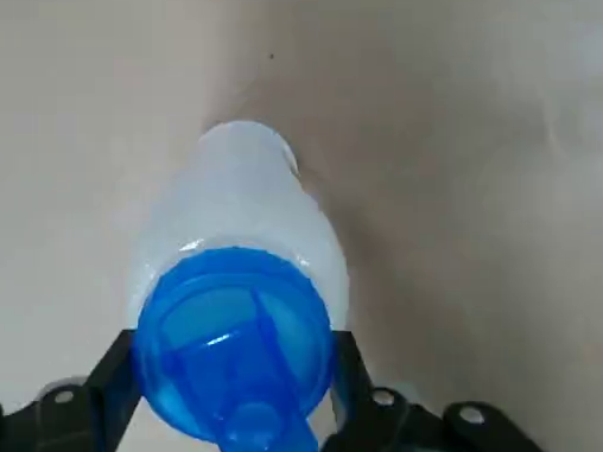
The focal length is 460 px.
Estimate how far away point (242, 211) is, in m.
0.168
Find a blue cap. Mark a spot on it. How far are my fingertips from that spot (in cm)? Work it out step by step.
Where the fingertips would meet: at (238, 348), depth: about 15.6 cm
Blue cap: at (233, 341), depth: about 13.4 cm
Ahead = object depth - fingertip depth = 13.4 - 15.6 = -2.2 cm
Right of the fingertips: about 0.0 cm
Down from the fingertips: about -0.9 cm
Total distance = sqrt(ahead^2 + right^2 + down^2) = sqrt((-2.2)^2 + 0.0^2 + (-0.9)^2) = 2.4 cm
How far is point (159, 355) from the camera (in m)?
0.137
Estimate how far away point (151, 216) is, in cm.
19.0
